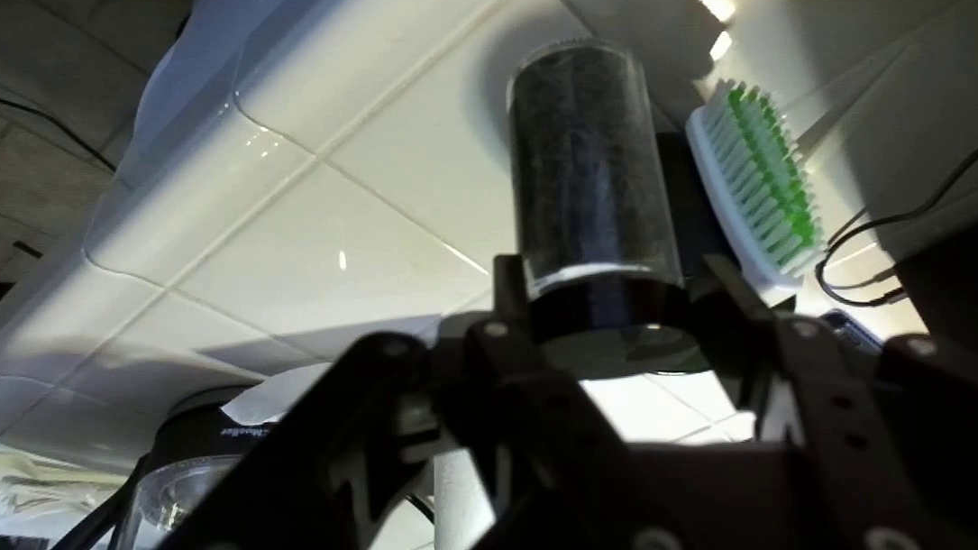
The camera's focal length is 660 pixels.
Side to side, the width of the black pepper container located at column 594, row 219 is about 4.2 centimetres.
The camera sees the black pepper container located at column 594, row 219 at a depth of 16.9 centimetres.
